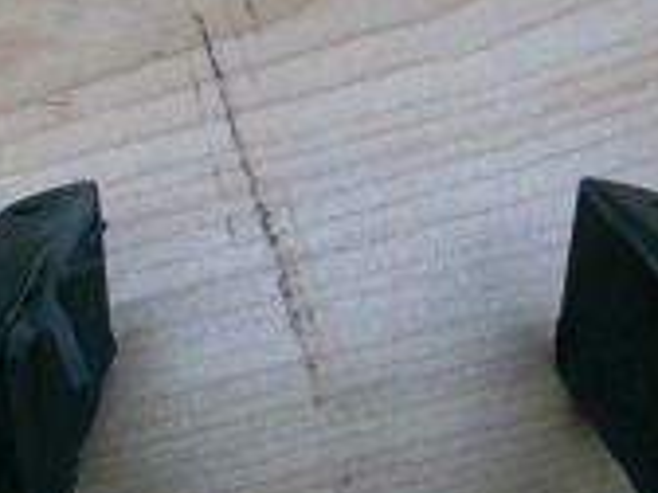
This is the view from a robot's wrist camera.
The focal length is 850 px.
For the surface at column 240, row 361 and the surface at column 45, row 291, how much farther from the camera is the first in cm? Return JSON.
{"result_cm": 3.4}
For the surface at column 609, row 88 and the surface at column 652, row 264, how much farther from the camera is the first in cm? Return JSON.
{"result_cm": 5.5}
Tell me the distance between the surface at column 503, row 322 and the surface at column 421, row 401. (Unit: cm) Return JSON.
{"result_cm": 1.6}
